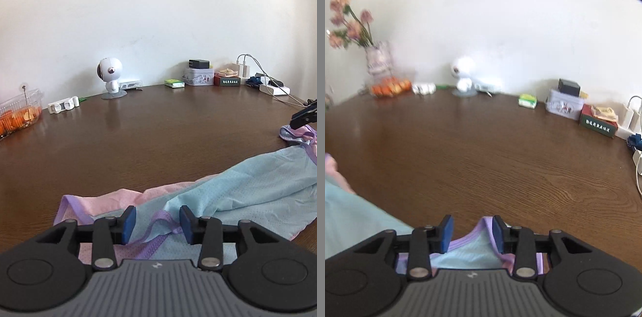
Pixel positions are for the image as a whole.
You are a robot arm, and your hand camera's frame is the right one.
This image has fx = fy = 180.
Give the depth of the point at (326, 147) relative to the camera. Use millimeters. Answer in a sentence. The z-distance from the camera to the point at (326, 147) is 366mm.
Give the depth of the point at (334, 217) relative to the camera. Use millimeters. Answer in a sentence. The z-distance from the camera to the point at (334, 217) is 194mm.
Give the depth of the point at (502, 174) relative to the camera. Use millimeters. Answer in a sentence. The z-distance from the camera to the point at (502, 174) is 280mm.
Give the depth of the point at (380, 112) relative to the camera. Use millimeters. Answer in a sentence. The z-distance from the camera to the point at (380, 112) is 500mm.
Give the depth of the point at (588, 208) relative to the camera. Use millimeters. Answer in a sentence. The z-distance from the camera to the point at (588, 208) is 226mm.
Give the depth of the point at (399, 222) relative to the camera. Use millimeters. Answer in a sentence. The z-distance from the camera to the point at (399, 222) is 201mm.
